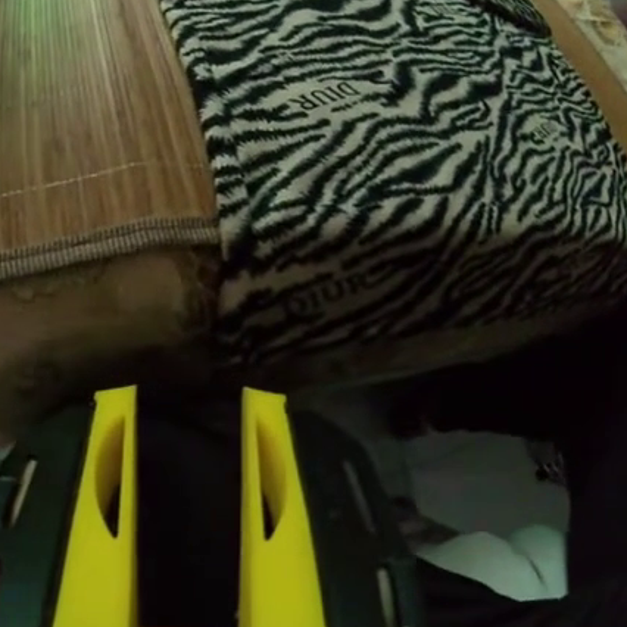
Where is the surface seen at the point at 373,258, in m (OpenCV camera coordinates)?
(0.041, -0.037, 0.288)

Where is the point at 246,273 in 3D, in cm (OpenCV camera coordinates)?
(-3.8, -2.4, 24.3)

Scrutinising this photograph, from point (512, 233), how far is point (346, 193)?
165mm

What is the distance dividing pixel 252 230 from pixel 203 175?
1.83 inches

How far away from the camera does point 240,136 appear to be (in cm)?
26.6

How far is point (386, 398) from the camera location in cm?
111.0

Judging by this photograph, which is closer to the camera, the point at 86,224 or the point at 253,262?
the point at 86,224

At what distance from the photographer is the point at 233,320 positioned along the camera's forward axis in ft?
0.83

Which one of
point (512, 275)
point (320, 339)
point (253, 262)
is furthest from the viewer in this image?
point (512, 275)

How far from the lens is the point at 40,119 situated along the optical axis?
0.22 m

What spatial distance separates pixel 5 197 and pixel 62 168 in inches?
1.51

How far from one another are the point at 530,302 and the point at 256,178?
1.014 ft

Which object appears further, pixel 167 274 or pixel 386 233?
pixel 386 233

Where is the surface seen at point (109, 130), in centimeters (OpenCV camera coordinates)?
(-11.7, -12.0, 23.0)

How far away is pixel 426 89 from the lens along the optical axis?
0.38 m

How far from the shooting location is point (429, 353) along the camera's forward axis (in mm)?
447

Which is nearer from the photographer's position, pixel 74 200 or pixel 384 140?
pixel 74 200

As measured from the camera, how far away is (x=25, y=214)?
0.640 feet

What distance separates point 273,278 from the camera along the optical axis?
257 mm

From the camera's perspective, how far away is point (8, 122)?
0.21m

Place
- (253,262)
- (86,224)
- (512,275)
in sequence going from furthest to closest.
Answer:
(512,275)
(253,262)
(86,224)

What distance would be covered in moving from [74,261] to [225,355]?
0.12 metres

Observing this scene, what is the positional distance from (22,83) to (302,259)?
228 mm
